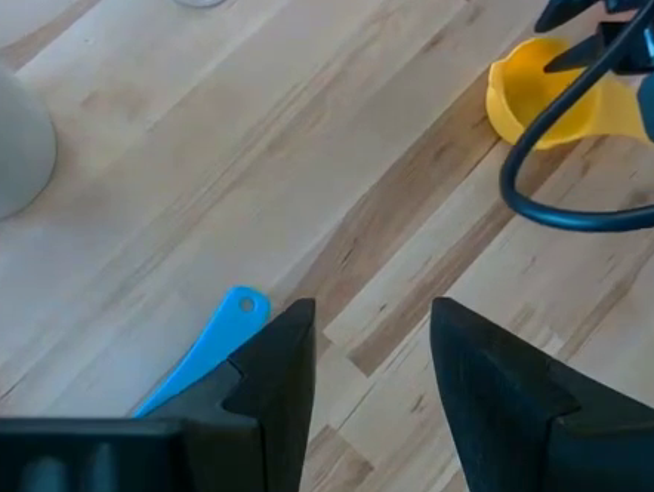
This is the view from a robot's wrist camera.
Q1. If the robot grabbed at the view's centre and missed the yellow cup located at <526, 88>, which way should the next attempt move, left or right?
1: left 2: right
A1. 2: right

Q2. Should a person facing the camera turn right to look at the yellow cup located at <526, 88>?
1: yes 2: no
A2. 2: no

